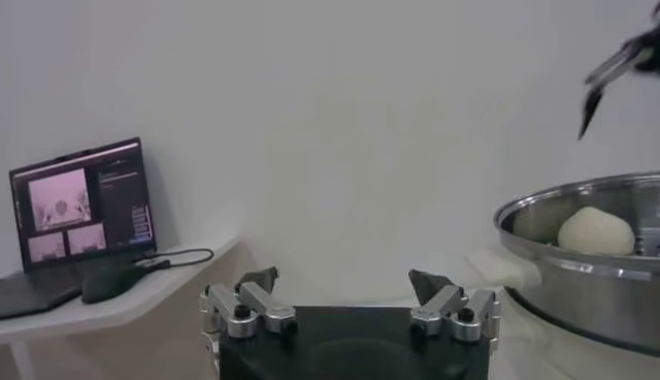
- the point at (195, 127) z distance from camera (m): 0.731
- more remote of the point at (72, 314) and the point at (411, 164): point at (411, 164)
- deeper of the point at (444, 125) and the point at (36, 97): point at (36, 97)
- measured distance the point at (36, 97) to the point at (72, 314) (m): 0.614
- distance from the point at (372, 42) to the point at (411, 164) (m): 0.250
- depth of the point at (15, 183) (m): 0.764
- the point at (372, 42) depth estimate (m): 0.665
